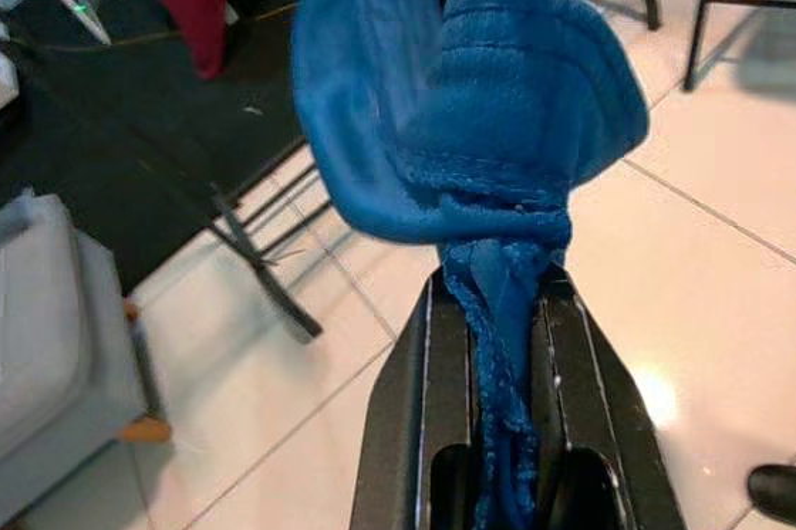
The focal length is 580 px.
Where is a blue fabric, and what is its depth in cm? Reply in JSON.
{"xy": [456, 121], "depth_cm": 9.3}
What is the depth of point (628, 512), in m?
0.060
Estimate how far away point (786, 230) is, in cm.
86.2
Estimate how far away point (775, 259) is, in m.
0.844
